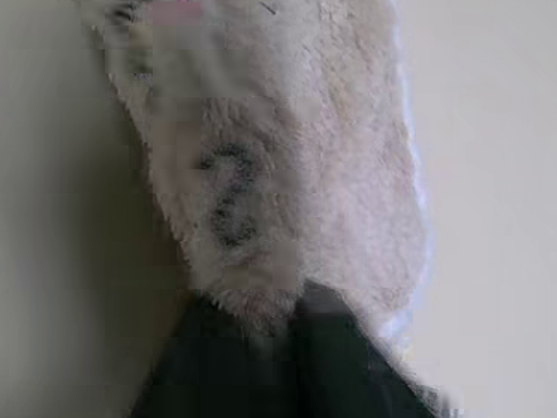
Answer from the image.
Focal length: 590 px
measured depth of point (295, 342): 7.3 centimetres.
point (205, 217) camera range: 8.2 centimetres.
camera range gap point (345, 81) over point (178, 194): 4.4 centimetres.
